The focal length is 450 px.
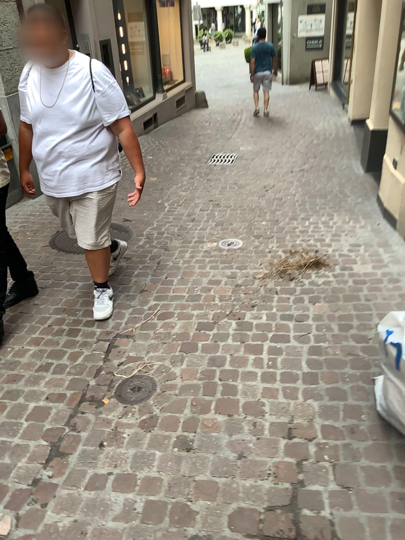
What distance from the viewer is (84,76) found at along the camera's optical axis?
2303 mm

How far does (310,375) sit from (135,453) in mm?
878

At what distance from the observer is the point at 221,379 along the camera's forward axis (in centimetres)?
218

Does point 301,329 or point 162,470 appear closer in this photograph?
point 162,470

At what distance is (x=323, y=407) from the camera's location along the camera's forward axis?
195cm

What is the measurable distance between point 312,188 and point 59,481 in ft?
12.4

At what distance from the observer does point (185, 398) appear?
6.89ft

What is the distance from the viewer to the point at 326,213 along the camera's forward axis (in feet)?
13.2

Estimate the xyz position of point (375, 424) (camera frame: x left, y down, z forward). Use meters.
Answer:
(-0.71, 0.66, 1.83)

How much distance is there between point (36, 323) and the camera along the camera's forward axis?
2.78 m

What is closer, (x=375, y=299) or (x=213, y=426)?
(x=213, y=426)

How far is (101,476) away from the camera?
176 cm

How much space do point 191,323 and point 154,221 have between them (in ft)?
5.87

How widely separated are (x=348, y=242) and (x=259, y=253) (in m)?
0.68

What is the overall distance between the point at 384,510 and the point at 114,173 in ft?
6.72

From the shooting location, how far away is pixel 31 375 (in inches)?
92.0

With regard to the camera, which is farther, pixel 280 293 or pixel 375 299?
pixel 280 293

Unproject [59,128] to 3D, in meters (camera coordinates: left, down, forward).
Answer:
(0.75, -0.71, 2.35)

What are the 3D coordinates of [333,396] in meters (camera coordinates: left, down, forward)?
(-0.59, 0.59, 1.99)

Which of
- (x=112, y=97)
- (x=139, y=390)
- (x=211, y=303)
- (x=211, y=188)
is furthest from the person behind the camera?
(x=211, y=188)

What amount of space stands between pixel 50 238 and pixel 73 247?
312 millimetres

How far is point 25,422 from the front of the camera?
206 cm

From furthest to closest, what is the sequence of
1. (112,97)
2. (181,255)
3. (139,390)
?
1. (181,255)
2. (112,97)
3. (139,390)
